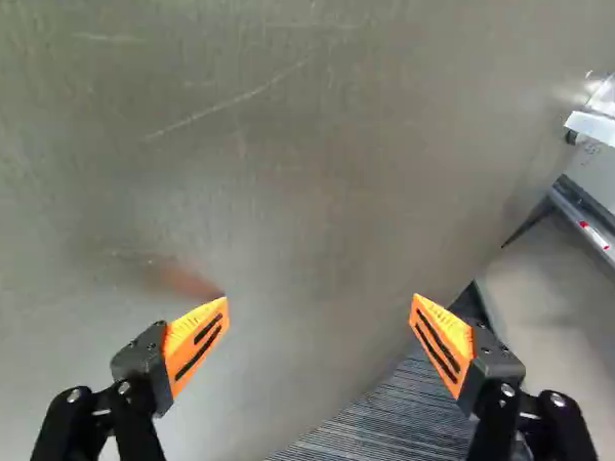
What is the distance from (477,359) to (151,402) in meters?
0.151

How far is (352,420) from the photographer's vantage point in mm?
827

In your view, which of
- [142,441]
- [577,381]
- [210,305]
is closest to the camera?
[142,441]

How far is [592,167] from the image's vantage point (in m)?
0.773

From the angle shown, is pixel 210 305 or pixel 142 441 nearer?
pixel 142 441

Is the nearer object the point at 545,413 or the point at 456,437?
the point at 545,413

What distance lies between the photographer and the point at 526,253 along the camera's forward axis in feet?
3.736

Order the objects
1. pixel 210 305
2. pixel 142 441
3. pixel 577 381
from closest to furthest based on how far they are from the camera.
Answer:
pixel 142 441 < pixel 210 305 < pixel 577 381

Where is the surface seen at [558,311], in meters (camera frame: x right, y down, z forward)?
(0.982, 0.318, 0.888)

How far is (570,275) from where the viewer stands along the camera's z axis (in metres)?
0.890

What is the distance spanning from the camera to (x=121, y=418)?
0.088 m

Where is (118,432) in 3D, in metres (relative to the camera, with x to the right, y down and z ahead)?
(-0.070, 0.075, 0.085)

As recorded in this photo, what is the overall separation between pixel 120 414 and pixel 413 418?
1090mm

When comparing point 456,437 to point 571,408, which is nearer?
point 571,408

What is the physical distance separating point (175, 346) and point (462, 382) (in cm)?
14.5

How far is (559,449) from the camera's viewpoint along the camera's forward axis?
75 mm

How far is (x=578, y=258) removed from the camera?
879 mm

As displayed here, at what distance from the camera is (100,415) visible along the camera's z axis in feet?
0.316

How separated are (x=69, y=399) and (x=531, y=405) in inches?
7.55

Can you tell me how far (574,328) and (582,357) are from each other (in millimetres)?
101

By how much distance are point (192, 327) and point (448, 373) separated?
0.146 m

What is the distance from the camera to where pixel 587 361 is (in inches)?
28.47

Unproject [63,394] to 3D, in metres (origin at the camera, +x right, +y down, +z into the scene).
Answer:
(-0.103, 0.069, 0.097)
